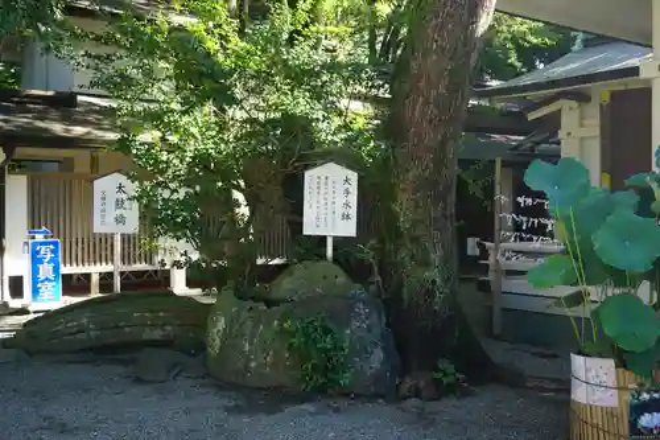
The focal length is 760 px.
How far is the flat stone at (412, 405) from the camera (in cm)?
641.4
